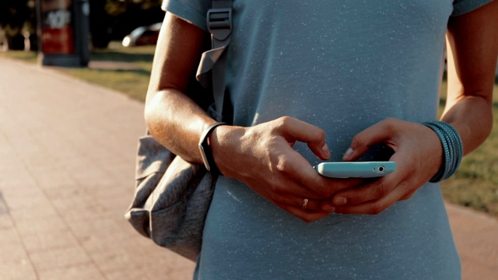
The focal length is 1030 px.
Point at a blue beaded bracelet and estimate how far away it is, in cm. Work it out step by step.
Pixel: (447, 149)
Edges: (444, 122), (449, 176)
Size in pixels = √((449 − 444)² + (176 − 122)²) = 54 px
Real size ≈ 5.6 cm
Distance = focal length × real size / size in pixels = 1030 × 5.6 / 54 = 106.8 cm
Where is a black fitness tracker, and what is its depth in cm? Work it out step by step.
Pixel: (208, 148)
Edges: (208, 126), (208, 170)
Size in pixels = 170 − 126 = 44 px
Real size ≈ 4.5 cm
Distance = focal length × real size / size in pixels = 1030 × 4.5 / 44 = 105.3 cm
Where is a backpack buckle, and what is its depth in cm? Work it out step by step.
Pixel: (219, 22)
Edges: (219, 8), (221, 40)
Size in pixels = √((221 − 219)² + (40 − 8)²) = 32 px
Real size ≈ 3.3 cm
Distance = focal length × real size / size in pixels = 1030 × 3.3 / 32 = 106.2 cm
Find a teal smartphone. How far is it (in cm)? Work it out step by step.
Pixel: (355, 169)
Edges: (316, 169), (395, 168)
Size in pixels = √((395 − 316)² + (169 − 168)²) = 79 px
Real size ≈ 7.1 cm
Distance = focal length × real size / size in pixels = 1030 × 7.1 / 79 = 92.6 cm
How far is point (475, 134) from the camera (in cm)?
112.2
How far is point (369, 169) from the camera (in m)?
0.93
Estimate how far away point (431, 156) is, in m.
1.03
